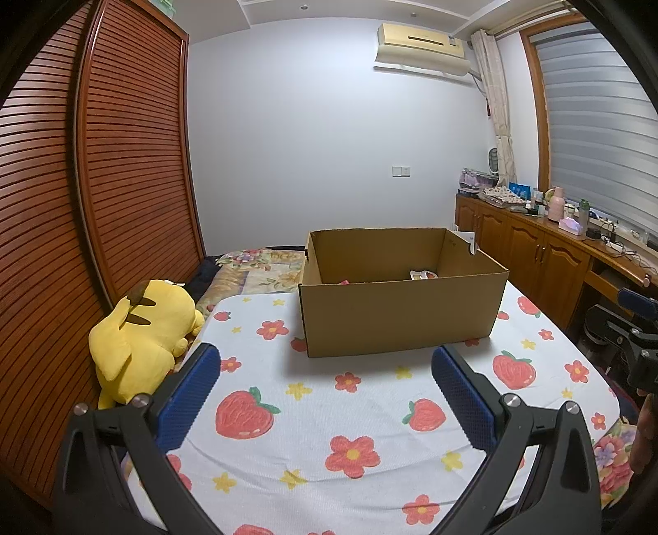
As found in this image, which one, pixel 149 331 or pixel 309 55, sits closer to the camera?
pixel 149 331

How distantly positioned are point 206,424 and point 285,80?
2.30 m

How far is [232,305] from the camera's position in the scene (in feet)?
1.62

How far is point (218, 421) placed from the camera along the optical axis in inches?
9.78

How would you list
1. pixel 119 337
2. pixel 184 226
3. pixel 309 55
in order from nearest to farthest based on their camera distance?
pixel 119 337 → pixel 184 226 → pixel 309 55

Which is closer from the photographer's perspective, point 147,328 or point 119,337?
point 119,337

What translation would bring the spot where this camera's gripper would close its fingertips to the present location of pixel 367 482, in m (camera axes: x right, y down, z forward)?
(0.039, 0.169, 0.050)

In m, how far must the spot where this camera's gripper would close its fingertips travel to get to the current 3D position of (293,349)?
0.26

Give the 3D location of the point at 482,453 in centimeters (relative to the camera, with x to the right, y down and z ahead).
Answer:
(16.9, 19.7, 18.3)

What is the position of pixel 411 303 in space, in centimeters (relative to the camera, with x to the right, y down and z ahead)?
(10.9, 4.0, 31.4)

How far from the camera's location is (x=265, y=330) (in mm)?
420

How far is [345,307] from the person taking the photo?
31.4 centimetres

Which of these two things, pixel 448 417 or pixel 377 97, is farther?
pixel 377 97

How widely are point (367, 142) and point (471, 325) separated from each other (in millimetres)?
2001

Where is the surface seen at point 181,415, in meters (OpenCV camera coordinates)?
(-0.051, 0.050, 0.067)

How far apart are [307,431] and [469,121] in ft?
8.80

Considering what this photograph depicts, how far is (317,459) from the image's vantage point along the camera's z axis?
0.21m

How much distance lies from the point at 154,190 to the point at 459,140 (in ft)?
8.02

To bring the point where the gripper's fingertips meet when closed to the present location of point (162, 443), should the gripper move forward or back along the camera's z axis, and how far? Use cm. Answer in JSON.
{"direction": "back", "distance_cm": 7.8}

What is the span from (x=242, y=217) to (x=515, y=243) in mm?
2238

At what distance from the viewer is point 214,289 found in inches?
37.53

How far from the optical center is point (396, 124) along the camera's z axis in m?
1.88

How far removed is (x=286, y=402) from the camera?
0.28m

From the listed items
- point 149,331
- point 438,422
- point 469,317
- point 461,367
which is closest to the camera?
point 461,367

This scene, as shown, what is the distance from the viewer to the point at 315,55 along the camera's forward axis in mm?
1565

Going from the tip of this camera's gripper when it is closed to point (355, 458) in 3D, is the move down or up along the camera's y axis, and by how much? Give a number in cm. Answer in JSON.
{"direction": "down", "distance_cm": 15.7}

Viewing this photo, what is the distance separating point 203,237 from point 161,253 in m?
1.47
